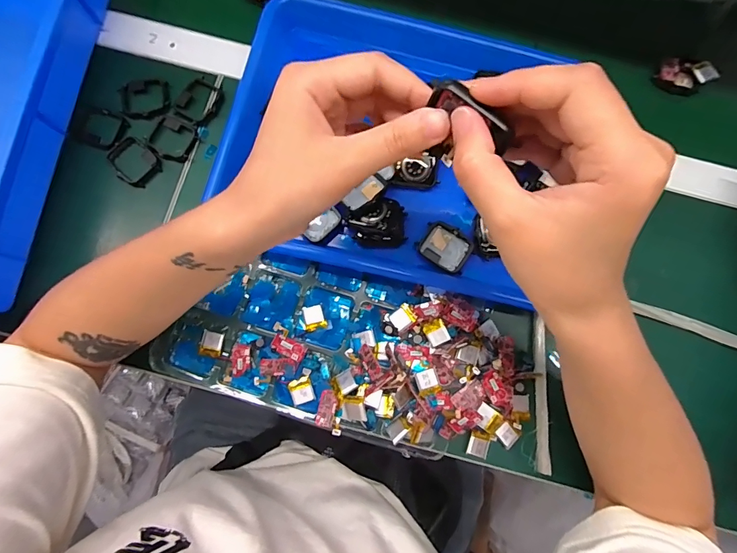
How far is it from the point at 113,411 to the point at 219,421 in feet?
1.623

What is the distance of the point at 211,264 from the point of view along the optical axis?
0.234 meters

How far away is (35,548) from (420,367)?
0.267 metres

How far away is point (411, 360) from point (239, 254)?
0.588 ft

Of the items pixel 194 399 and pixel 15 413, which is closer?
pixel 15 413

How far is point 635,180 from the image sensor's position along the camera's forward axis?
0.478 feet

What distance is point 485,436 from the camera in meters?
0.342

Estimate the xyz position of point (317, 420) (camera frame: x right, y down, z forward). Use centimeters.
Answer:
(-4.2, 11.9, 33.0)

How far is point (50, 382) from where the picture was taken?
26.2cm

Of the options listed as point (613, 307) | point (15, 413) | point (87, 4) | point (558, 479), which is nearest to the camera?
point (613, 307)

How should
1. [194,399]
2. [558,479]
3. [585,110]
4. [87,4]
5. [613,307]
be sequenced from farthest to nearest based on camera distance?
[194,399], [87,4], [558,479], [613,307], [585,110]

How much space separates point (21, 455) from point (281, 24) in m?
0.382

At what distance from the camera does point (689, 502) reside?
0.830ft

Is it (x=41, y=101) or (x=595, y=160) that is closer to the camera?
(x=595, y=160)

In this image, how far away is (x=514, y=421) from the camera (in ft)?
1.115

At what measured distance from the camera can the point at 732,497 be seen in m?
0.343

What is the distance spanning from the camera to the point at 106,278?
26.1cm

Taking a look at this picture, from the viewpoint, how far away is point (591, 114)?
0.144m

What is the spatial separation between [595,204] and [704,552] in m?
0.241

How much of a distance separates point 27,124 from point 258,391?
0.298m

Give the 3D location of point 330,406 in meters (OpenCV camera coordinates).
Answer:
(-0.031, 0.109, 0.334)

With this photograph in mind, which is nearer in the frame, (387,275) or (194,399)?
(387,275)

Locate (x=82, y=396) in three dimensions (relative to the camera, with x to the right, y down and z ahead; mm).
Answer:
(-192, 81, 268)
